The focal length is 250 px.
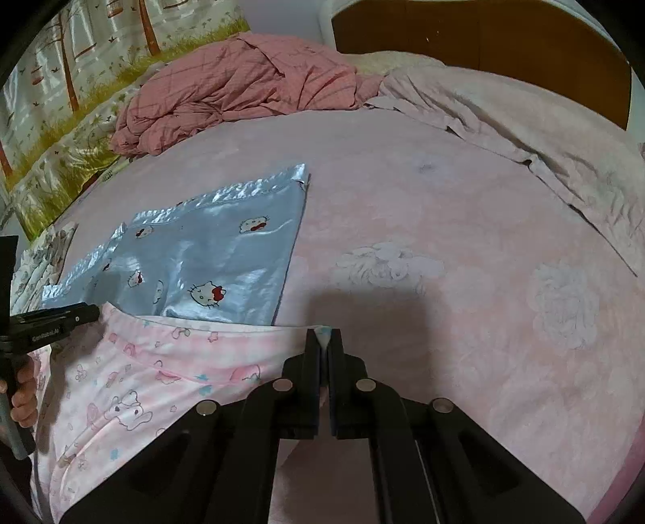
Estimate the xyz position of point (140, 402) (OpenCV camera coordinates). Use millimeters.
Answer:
(-126, 90, 120)

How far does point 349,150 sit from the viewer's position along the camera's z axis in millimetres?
317

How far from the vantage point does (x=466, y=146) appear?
285 mm

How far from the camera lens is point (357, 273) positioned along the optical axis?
18.0 centimetres

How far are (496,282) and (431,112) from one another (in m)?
0.37

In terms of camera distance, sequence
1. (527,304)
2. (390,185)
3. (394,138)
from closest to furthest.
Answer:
(527,304) → (390,185) → (394,138)

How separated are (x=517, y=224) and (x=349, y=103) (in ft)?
1.40

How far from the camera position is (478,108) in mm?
276

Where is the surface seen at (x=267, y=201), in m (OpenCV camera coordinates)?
(-0.058, -0.075, 0.253)

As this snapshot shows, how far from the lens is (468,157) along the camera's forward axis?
26.5 centimetres

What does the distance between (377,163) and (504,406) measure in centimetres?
28.3

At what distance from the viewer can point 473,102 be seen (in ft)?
0.91

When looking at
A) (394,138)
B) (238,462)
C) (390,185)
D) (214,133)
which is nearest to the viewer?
(238,462)

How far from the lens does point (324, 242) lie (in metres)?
0.21

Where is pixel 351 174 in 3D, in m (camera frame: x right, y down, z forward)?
(0.034, -0.113, 0.272)

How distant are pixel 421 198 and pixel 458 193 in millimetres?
43

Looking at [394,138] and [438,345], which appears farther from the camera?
[394,138]

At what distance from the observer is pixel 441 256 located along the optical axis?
0.17 metres

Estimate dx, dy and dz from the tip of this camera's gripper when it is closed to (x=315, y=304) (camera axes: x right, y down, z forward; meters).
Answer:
(-0.006, -0.014, 0.040)

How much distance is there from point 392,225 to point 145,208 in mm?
410

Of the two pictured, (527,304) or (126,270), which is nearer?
(527,304)

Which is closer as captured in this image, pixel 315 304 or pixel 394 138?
pixel 315 304

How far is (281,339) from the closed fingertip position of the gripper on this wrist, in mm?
24

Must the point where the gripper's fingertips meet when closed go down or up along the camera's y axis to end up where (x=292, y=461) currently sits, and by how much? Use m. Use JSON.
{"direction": "down", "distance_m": 0.066}

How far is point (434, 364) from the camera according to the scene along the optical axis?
126mm

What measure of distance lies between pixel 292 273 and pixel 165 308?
0.12 metres

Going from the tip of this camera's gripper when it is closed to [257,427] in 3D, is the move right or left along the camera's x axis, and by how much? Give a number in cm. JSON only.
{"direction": "left", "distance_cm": 1.9}
